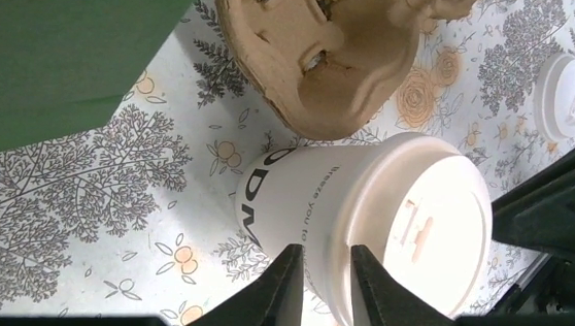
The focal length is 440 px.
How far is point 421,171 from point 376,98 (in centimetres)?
9.0

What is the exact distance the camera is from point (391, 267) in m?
0.15

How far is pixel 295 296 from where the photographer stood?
120 millimetres

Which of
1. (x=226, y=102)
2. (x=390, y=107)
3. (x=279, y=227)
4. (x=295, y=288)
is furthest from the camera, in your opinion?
(x=390, y=107)

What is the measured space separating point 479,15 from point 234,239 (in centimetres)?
26.6

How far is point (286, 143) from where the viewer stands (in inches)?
10.67

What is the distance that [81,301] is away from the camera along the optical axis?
0.22m

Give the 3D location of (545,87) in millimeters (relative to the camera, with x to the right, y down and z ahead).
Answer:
(246, -73, 403)

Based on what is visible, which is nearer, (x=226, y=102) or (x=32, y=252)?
(x=32, y=252)

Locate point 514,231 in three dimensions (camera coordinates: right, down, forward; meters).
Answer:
(0.103, 0.031, 0.189)

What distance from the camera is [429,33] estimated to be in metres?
0.33

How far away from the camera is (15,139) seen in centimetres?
18.9

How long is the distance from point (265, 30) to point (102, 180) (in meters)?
0.11

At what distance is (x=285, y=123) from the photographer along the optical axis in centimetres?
21.4

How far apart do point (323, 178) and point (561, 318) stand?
15.2cm

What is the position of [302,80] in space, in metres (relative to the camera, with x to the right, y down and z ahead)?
(0.009, -0.047, 0.260)

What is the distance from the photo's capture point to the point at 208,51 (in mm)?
241

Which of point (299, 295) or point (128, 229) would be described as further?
point (128, 229)

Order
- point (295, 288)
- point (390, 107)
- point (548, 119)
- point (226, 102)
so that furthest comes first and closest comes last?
point (548, 119)
point (390, 107)
point (226, 102)
point (295, 288)

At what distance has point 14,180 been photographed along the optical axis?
0.20 meters

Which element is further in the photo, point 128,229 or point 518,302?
point 518,302

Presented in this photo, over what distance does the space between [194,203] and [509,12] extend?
314 mm
